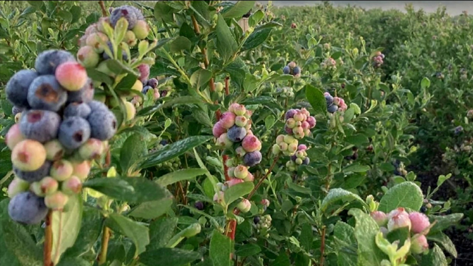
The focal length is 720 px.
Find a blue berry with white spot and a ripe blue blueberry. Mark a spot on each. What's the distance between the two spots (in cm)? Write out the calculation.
Blue berry with white spot: at (74, 132), depth ≈ 28.2 cm
Ripe blue blueberry: at (40, 125), depth ≈ 28.0 cm
Offset in the image plane ≈ 1.3 cm
Depth offset = 28.2 − 28.0 = 0.2 cm
Straight-line distance = √(offset in the image plane² + depth offset²) = √(1.3² + 0.2²) = 1.3 cm
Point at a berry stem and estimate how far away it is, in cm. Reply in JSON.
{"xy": [104, 245], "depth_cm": 35.8}
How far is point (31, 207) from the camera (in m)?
0.29
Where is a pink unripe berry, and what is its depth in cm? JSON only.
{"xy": [28, 155], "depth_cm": 27.8}
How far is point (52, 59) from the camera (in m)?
0.29
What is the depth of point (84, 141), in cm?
28.8
